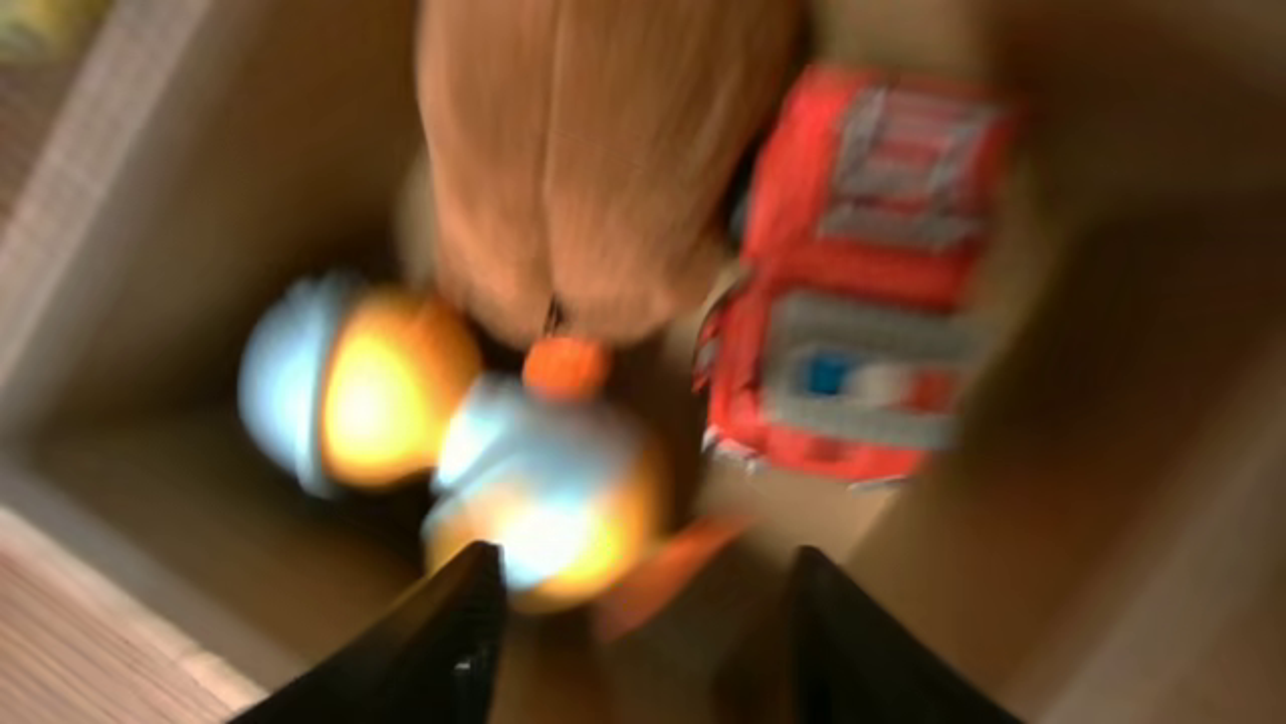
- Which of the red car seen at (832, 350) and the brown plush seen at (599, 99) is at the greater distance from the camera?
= red car
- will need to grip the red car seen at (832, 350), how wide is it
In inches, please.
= 1.9
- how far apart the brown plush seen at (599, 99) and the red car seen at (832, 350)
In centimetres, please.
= 7.1
